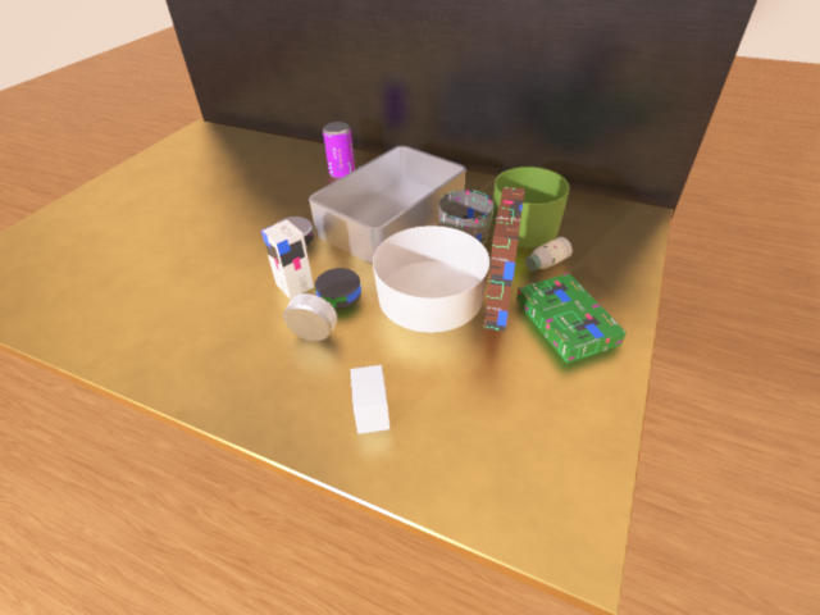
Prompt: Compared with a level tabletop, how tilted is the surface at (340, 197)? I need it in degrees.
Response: 90

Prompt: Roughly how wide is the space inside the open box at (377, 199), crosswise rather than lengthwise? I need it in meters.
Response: 0.186

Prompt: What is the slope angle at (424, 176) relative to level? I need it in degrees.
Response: 90

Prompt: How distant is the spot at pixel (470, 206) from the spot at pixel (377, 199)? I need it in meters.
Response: 0.237

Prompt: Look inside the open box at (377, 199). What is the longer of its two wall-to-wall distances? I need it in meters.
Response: 0.295

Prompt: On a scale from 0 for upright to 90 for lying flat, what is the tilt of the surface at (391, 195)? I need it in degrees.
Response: 90

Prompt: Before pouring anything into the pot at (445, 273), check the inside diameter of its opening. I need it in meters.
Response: 0.204

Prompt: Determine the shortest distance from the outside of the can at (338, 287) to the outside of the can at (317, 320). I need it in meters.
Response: 0.049

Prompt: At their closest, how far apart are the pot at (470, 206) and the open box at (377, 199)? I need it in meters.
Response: 0.019

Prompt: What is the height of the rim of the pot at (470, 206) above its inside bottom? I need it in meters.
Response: 0.080

